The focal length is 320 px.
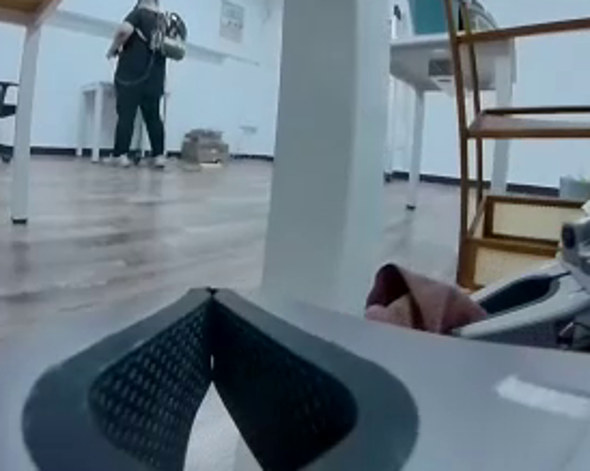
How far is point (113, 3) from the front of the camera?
2302mm

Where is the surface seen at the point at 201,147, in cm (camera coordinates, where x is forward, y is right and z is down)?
(356.5, -107.0, -100.1)

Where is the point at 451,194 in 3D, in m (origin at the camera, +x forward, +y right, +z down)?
(2.670, 1.280, -0.279)

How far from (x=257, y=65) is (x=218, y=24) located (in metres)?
0.907

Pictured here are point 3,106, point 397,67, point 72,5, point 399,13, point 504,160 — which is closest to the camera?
point 504,160

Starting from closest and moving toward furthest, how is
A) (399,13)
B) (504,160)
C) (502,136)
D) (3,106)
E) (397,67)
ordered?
(502,136) < (504,160) < (397,67) < (3,106) < (399,13)

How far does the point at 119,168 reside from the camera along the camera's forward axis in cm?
222.6

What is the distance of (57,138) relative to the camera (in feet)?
8.031

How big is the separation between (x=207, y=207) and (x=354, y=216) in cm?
137.5

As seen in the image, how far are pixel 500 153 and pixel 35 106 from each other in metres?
3.346

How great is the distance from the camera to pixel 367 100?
0.159 meters

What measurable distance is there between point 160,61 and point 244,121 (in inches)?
84.57

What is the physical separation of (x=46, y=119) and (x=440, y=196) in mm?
3490

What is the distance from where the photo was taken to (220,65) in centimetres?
372.1

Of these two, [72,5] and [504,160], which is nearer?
[504,160]

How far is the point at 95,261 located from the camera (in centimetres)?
73.9

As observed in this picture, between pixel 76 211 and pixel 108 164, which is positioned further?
pixel 108 164

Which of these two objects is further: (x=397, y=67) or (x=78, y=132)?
(x=78, y=132)

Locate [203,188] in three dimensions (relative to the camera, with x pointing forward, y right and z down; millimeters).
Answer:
(1965, -563, -281)

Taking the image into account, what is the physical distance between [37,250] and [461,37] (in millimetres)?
1157

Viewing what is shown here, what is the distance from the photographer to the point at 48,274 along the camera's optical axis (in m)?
0.619

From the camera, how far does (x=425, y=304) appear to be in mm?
244

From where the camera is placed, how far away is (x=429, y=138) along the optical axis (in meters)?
3.306
